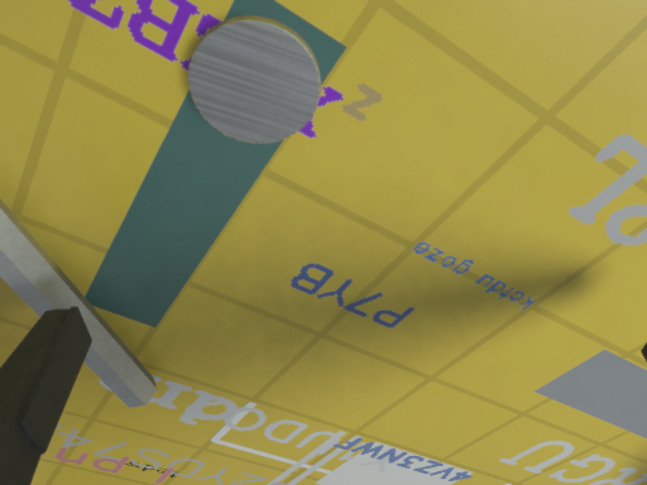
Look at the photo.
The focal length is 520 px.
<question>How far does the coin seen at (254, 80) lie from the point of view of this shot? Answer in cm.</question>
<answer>Maybe 7.7 cm.</answer>
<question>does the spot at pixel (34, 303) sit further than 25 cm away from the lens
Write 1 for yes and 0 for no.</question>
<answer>0</answer>
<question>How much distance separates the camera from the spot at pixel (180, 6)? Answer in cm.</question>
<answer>Approximately 7.2 cm.</answer>
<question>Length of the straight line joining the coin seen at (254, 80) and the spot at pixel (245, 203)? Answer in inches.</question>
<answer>Just about 1.0 in.</answer>
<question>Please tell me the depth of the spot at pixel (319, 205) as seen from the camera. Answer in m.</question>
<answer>It's roughly 0.096 m from the lens.</answer>
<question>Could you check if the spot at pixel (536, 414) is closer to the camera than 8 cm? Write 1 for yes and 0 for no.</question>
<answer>0</answer>
